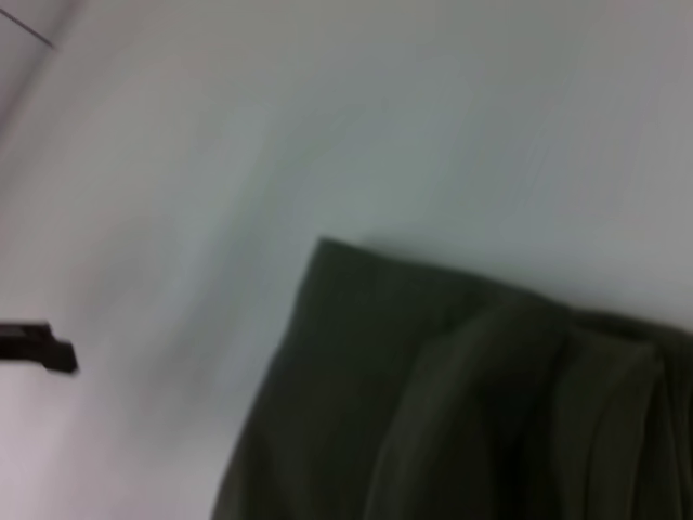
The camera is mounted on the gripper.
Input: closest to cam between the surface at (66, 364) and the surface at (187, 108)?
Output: surface at (66, 364)
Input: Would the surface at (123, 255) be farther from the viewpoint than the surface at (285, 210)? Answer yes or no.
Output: yes
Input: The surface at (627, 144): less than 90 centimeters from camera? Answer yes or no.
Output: yes
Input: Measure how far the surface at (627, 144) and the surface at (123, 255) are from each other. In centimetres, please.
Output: 42.9
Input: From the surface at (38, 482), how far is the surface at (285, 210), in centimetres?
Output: 30.6
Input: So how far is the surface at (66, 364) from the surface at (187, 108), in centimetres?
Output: 31.9
